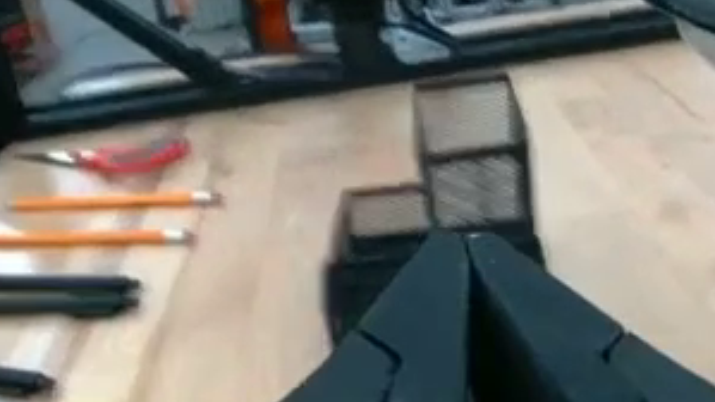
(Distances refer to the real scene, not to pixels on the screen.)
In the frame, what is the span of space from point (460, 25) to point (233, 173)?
0.334 metres

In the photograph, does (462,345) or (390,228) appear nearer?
(462,345)

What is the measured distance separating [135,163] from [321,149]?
0.157 metres

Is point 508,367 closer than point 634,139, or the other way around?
point 508,367

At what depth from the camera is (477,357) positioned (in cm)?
9.0

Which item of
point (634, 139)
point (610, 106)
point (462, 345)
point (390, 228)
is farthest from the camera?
point (610, 106)

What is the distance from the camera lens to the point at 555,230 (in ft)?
1.545

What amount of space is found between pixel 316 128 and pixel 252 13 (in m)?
2.038

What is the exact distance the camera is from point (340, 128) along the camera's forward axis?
2.200ft

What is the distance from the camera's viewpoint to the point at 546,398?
0.067m

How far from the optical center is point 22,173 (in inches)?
27.32

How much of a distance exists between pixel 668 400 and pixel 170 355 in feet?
1.274

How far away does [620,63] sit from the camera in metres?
0.708

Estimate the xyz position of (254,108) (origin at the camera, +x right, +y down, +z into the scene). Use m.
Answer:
(-0.098, -0.090, 0.747)

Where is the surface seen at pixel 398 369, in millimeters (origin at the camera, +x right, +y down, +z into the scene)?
(4, 14, 68)

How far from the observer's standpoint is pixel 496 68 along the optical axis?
743 mm

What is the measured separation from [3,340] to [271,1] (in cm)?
225.0

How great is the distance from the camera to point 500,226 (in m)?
0.371

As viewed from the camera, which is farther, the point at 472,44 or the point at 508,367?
the point at 472,44

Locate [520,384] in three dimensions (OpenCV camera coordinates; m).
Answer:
(0.016, 0.017, 0.075)

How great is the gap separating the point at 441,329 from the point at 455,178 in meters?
0.292

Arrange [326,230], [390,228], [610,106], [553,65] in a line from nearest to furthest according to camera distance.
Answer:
[390,228]
[326,230]
[610,106]
[553,65]

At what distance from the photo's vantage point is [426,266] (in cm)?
9.1
